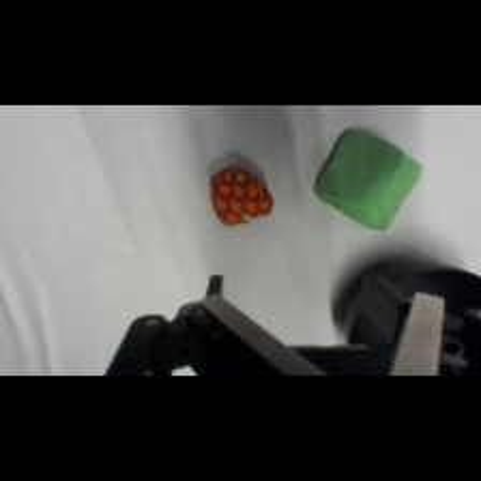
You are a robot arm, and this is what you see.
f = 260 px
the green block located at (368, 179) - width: 0.094 m.
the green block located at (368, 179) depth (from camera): 0.263 m.
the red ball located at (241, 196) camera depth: 0.256 m.
